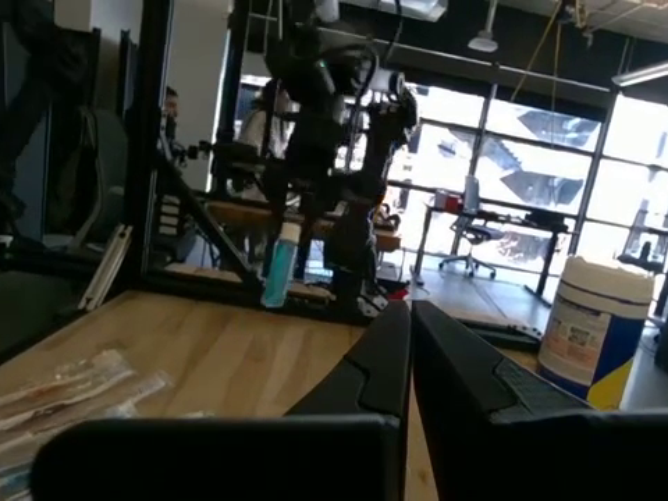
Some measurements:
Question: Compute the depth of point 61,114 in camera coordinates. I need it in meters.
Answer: 3.193

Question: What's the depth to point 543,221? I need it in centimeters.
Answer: 419.8

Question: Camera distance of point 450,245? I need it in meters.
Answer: 4.410

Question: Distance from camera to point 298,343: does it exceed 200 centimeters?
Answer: No

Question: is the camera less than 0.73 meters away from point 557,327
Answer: Yes

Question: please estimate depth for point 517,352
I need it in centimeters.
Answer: 74.5

